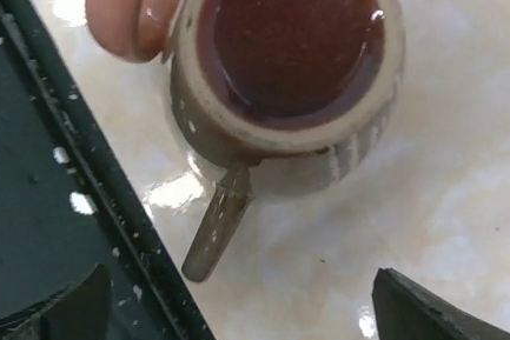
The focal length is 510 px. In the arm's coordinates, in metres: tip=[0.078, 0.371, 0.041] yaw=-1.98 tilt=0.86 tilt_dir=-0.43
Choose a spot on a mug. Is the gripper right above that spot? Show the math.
Mug: at (285, 51)
Spot straight below the gripper: (241, 267)
Offset right in the image ≈ 0.008 m
Offset up in the image ≈ 0.050 m
Image right, in the arm's axes = (cos(yaw), sin(yaw)) = (cos(-1.98), sin(-1.98)) = (-0.398, -0.917)
Image up, in the arm's axes = (-sin(yaw), cos(yaw)) = (0.917, -0.398)
Move = offset right * image right + offset up * image up = 0.008 * (-0.398, -0.917) + 0.050 * (0.917, -0.398) = (0.043, -0.027) m
Target = tip + move = (0.078, 0.371) + (0.043, -0.027) = (0.121, 0.344) m
Distance to move = sqrt(0.043^2 + (-0.027)^2) = 0.051 m
Lined up (within 0.02 m)? 0.051 >= 0.02, so no
